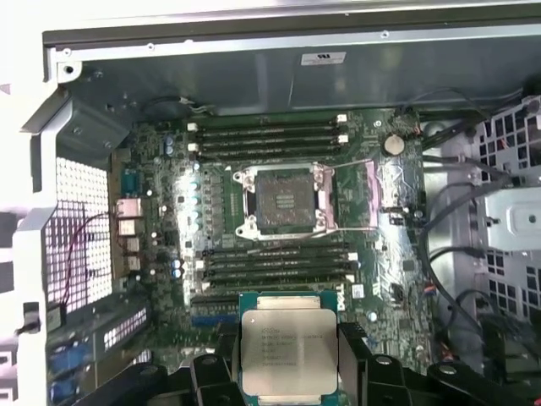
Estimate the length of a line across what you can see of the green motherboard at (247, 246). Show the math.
Actual size ≈ 28.1 cm
Opposite edges: (140, 251), (416, 239)
Size in the image = √((416 - 140)² + (251 - 239)²) = 276 px
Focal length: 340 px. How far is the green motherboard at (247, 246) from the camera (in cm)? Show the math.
Distance = focal length · actual size / size in the image = 340 · 28.1 / 276 = 34.6 cm
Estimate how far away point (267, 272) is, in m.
0.339
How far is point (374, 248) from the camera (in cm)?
34.0
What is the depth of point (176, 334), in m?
0.339
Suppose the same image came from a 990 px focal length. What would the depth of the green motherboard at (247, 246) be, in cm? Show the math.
Distance = focal length · actual size / size in the image = 990 · 28.1 / 276 = 100.8 cm
